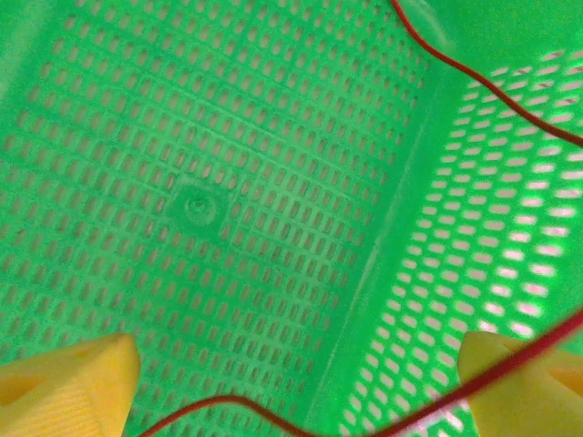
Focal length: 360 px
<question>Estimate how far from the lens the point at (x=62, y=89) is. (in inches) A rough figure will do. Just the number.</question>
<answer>6</answer>
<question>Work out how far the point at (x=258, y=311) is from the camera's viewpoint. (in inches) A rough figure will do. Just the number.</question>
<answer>7</answer>
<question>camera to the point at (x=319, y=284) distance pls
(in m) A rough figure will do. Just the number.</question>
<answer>0.18</answer>
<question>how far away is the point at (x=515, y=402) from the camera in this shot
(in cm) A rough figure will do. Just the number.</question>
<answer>7</answer>
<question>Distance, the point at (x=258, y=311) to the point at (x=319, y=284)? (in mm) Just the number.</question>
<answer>33</answer>
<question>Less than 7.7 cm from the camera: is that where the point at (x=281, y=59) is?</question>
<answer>nope</answer>
